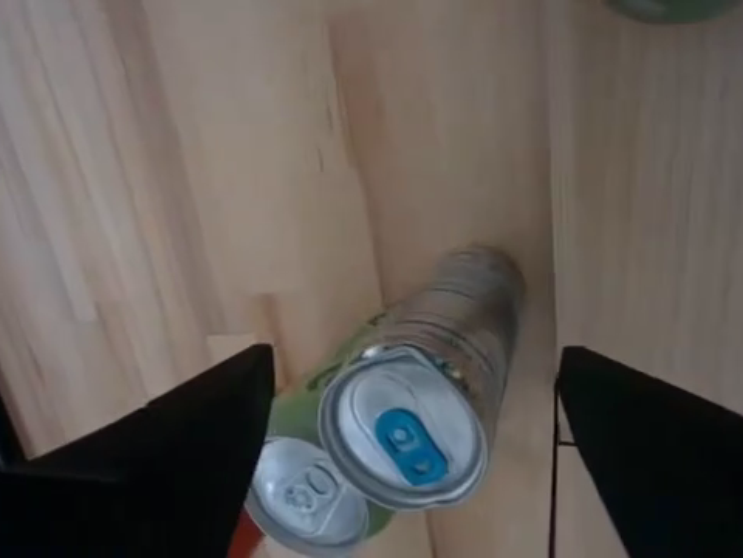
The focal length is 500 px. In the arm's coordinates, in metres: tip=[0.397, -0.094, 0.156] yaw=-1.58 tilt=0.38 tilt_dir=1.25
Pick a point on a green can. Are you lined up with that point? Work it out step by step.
Green can: pixel (293, 479)
Going straight down, the gripper lands at: (510, 252)
Error right in the image ≈ -0.061 m
Error up in the image ≈ -0.071 m
Image right, in the arm's axes = (cos(yaw), sin(yaw)) = (cos(-1.58), sin(-1.58)) = (-0.009, -1.000)
Image up, in the arm's axes = (-sin(yaw), cos(yaw)) = (1.000, -0.009)
Move = error right · image right + error up · image up = -0.061 · (-0.009, -1.000) + (-0.071) · (1.000, -0.009) = (-0.070, 0.062) m
New position = tip + move = (0.397, -0.094) + (-0.070, 0.062) = (0.327, -0.032) m
Distance to move = √((-0.070)² + 0.062²) = 0.094 m
Lined up (within 0.02 m)? 0.094 ≥ 0.02, so no
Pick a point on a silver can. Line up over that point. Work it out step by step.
Silver can: pixel (423, 405)
Going straight down, the gripper lands at: (510, 252)
Error right in the image ≈ -0.009 m
Error up in the image ≈ -0.025 m
Image right, in the arm's axes = (cos(yaw), sin(yaw)) = (cos(-1.58), sin(-1.58)) = (-0.009, -1.000)
Image up, in the arm's axes = (-sin(yaw), cos(yaw)) = (1.000, -0.009)
Move = error right · image right + error up · image up = -0.009 · (-0.009, -1.000) + (-0.025) · (1.000, -0.009) = (-0.025, 0.009) m
New position = tip + move = (0.397, -0.094) + (-0.025, 0.009) = (0.372, -0.085) m
Distance to move = √((-0.025)² + 0.009²) = 0.027 m
Lined up before moving (within 0.02 m)? 0.027 ≥ 0.02, so no
